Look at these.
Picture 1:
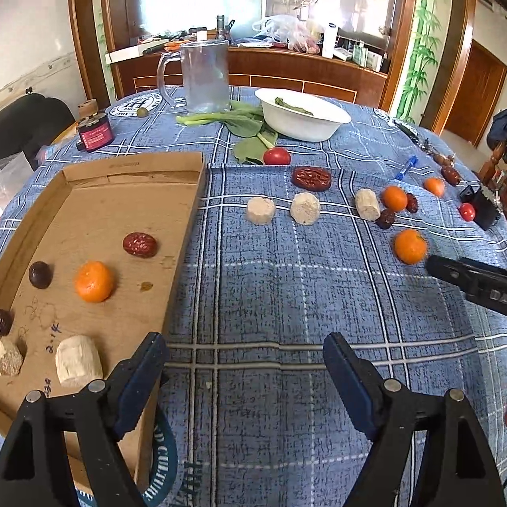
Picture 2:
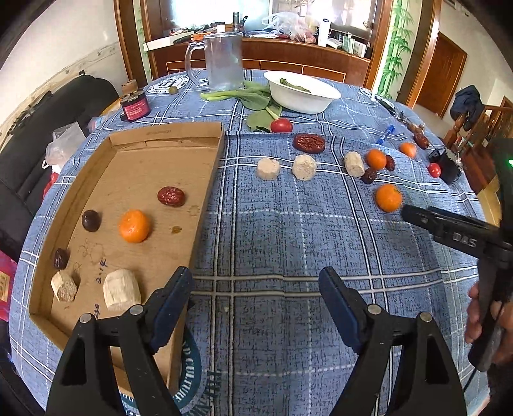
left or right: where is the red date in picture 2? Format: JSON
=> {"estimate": "left"}
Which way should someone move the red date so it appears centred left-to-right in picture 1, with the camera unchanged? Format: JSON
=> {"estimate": "right"}
